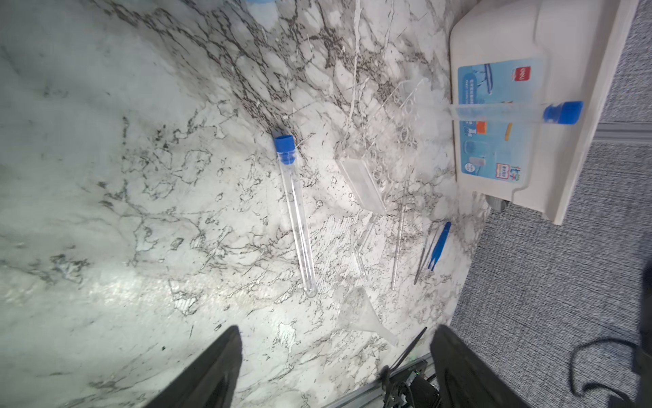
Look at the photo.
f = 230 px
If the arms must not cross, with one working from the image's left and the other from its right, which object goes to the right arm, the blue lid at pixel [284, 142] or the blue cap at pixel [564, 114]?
the blue cap
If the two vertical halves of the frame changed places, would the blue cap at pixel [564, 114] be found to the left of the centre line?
yes
